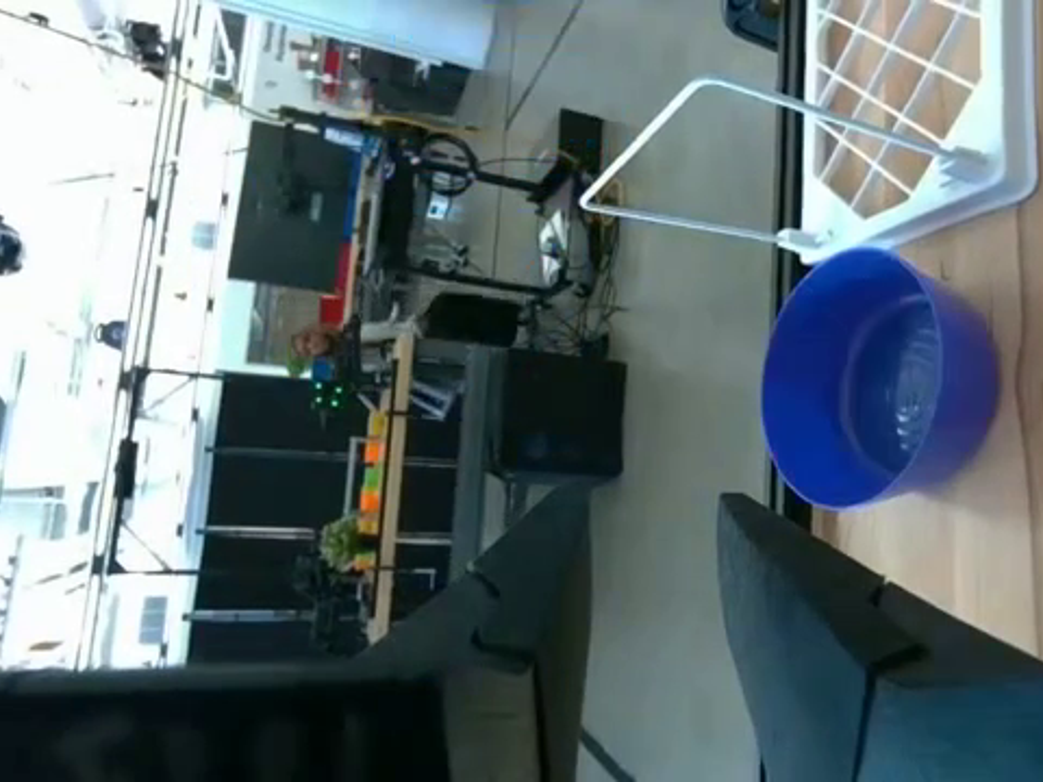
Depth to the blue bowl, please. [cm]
35.6cm
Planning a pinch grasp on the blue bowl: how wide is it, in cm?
11.3cm
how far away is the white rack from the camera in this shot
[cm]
33.6cm
